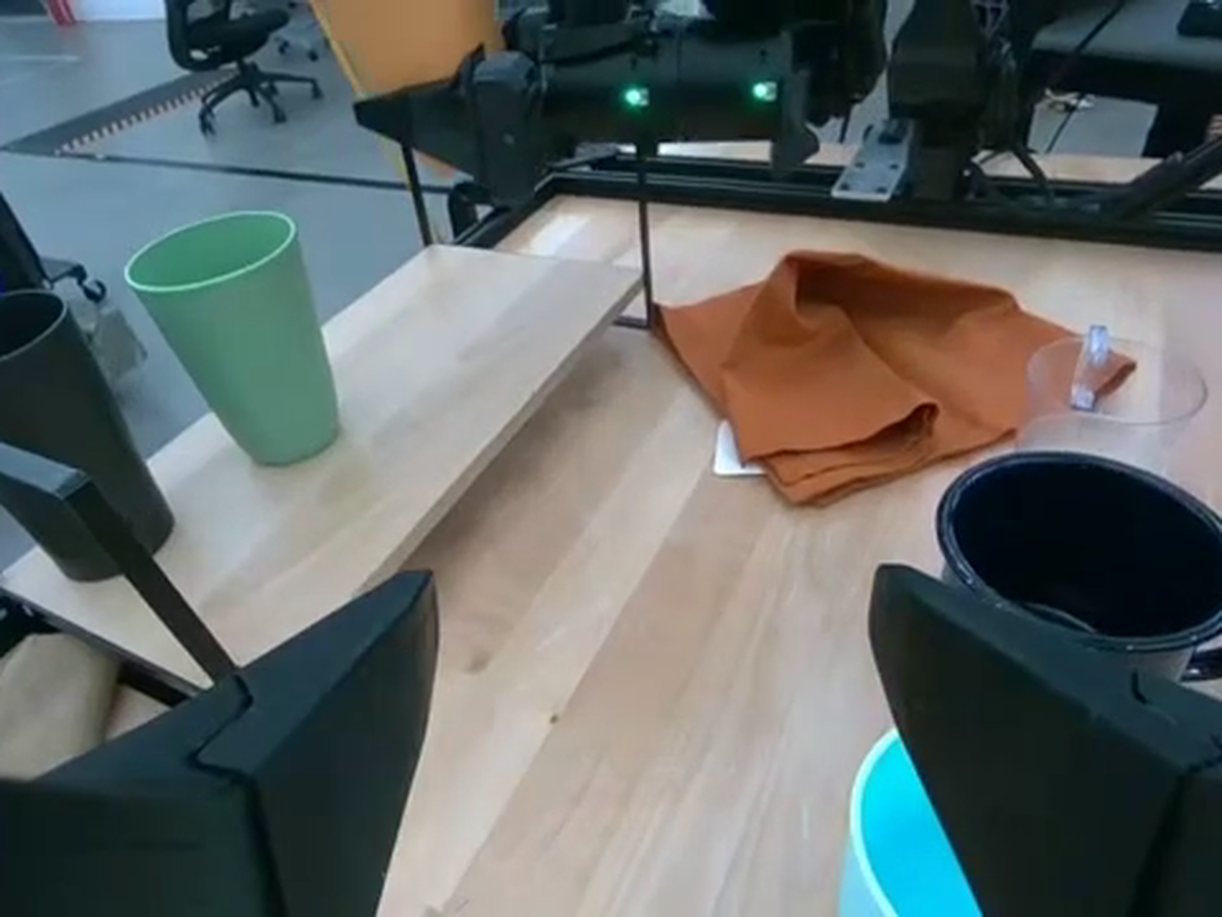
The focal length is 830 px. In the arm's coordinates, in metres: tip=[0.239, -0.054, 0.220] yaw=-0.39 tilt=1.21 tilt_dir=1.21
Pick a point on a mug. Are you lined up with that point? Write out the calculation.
Mug: at (1080, 543)
Spot straight below the gripper: below the image
Offset right in the image ≈ 0.193 m
Offset up in the image ≈ 0.179 m
Image right, in the arm's axes = (cos(yaw), sin(yaw)) = (cos(-0.39), sin(-0.39)) = (0.925, -0.380)
Image up, in the arm's axes = (-sin(yaw), cos(yaw)) = (0.380, 0.925)
Move = offset right × image right + offset up × image up = 0.193 × (0.925, -0.380) + 0.179 × (0.380, 0.925) = (0.247, 0.092) m
Target = tip + move = (0.239, -0.054) + (0.247, 0.092) = (0.486, 0.038) m
Distance to move = √(0.247² + 0.092²) = 0.264 m
Lined up (within 0.02 m)? 0.264 ≥ 0.02, so no
